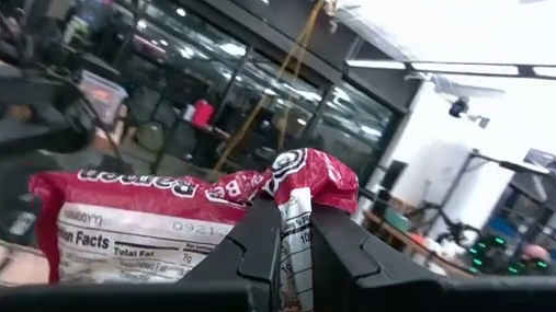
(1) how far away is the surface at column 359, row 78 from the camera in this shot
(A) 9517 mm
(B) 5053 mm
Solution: (B)
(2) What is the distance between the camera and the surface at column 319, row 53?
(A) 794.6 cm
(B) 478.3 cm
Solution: (B)
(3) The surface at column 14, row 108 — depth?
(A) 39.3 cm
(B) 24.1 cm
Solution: (A)
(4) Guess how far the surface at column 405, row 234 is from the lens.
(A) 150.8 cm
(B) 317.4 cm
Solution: (B)
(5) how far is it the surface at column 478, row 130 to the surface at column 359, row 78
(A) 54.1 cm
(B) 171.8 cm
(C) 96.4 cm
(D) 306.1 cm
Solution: (B)
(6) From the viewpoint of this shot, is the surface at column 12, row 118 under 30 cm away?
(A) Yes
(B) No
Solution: (B)
